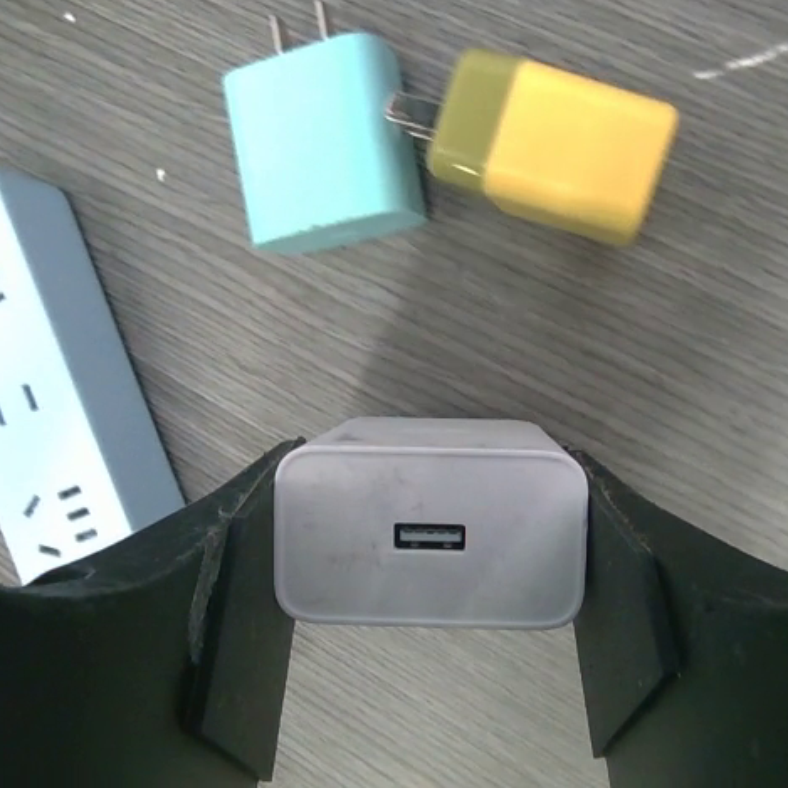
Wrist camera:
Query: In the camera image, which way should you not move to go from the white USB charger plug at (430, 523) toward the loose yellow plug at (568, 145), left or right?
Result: left
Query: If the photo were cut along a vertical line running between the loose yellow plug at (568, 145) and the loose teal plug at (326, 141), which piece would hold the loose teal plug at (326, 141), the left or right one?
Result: left
